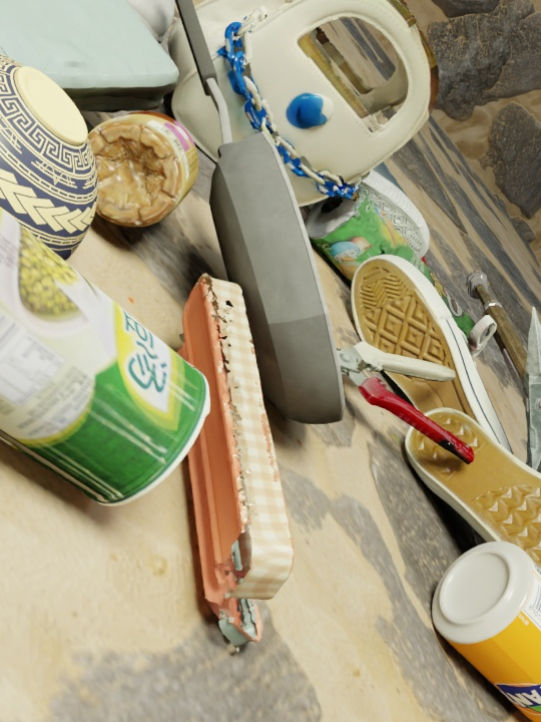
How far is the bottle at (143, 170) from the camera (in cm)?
56.8
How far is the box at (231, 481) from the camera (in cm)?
44.5
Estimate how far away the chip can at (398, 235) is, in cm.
93.0
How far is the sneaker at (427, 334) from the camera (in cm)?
85.2
